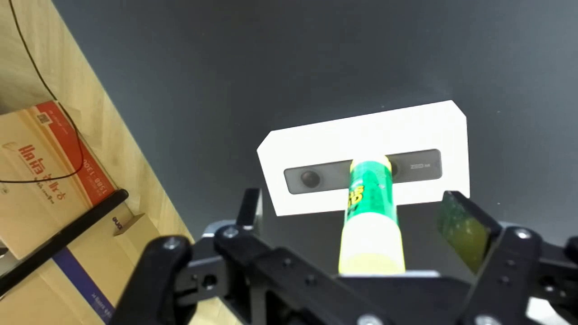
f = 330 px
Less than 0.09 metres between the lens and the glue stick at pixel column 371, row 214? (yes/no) No
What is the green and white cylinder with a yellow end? A glue stick
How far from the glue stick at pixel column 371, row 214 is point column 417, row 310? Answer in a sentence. The segment joining point column 417, row 310 and the glue stick at pixel column 371, row 214 has a length of 0.094 metres.
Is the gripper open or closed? Open
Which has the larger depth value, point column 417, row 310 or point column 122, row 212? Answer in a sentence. Of point column 417, row 310 and point column 122, row 212, the more distant from the viewpoint is point column 122, row 212.
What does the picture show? A black robot gripper is over a dark table with a green and white glue stick and a white piece with a dark grey bar, beside cardboard boxes on a wood-look floor.
